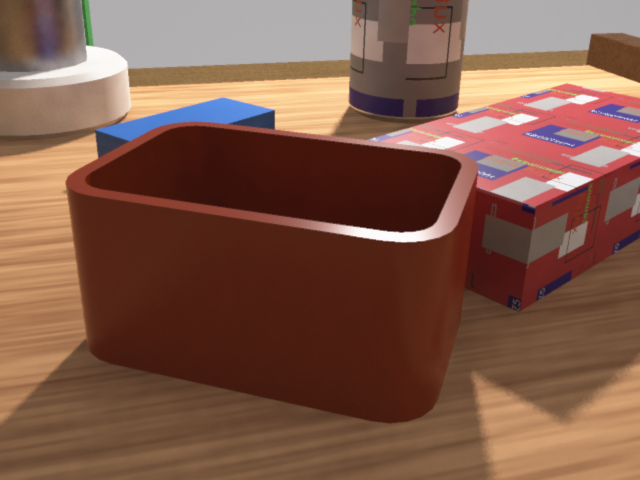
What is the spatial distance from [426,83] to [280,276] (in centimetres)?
29.6

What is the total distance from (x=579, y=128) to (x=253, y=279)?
195 millimetres

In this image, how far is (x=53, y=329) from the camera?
0.804 ft

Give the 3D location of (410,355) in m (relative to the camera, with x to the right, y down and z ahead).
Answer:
(0.024, 0.031, 0.196)

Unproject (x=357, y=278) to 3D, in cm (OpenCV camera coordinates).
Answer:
(1.0, 1.0, 18.9)

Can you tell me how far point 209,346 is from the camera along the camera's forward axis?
21.3cm

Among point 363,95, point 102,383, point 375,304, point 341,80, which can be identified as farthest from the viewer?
point 341,80

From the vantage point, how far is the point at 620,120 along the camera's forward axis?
0.341m

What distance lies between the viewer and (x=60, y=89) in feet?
1.376

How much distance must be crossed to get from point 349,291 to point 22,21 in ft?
1.045

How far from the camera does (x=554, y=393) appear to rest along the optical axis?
21.9cm

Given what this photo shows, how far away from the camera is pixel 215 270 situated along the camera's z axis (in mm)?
201

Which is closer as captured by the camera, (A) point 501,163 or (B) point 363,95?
(A) point 501,163

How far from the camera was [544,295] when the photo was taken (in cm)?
27.0

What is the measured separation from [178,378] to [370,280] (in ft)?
0.236

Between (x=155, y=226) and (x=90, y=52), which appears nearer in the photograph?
(x=155, y=226)

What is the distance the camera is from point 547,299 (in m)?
0.270
